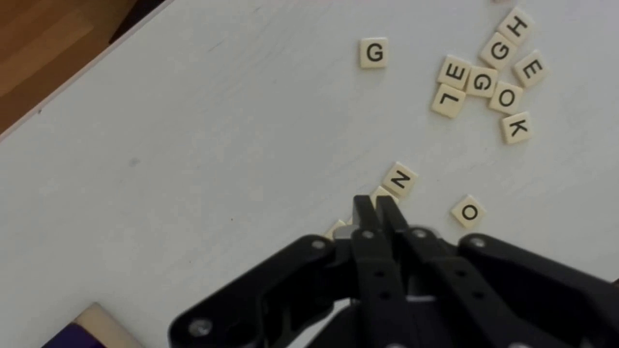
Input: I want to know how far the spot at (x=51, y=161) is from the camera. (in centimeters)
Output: 24.8 cm
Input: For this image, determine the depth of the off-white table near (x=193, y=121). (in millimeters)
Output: 244 mm
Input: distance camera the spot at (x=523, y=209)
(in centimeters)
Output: 25.8 cm
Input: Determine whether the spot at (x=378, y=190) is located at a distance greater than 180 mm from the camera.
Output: yes
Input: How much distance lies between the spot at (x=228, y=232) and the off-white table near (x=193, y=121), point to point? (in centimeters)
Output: 8.3 cm
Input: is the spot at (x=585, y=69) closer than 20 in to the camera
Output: yes
